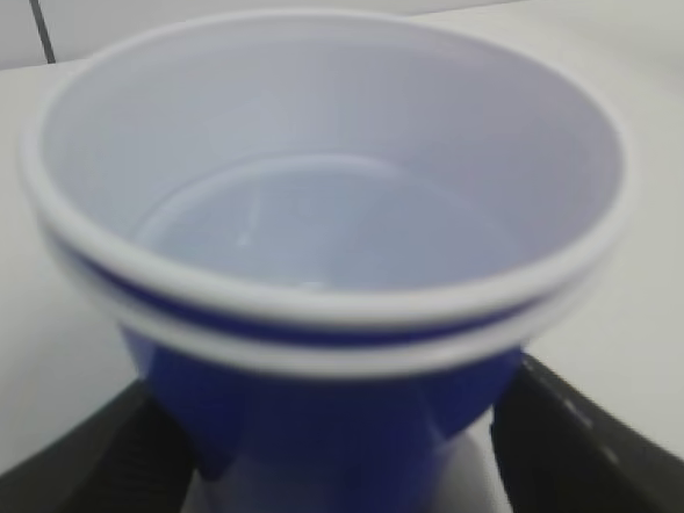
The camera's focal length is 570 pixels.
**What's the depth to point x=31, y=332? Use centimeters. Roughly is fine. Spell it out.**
thirteen centimetres

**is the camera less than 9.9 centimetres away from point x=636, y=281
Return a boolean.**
false

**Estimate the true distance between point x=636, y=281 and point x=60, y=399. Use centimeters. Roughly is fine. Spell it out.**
fourteen centimetres

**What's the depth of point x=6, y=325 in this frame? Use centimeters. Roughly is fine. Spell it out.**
fourteen centimetres

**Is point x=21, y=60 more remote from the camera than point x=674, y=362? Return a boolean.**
true

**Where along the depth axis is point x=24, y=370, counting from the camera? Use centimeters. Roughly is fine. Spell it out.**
thirteen centimetres

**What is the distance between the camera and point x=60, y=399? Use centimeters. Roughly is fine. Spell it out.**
twelve centimetres

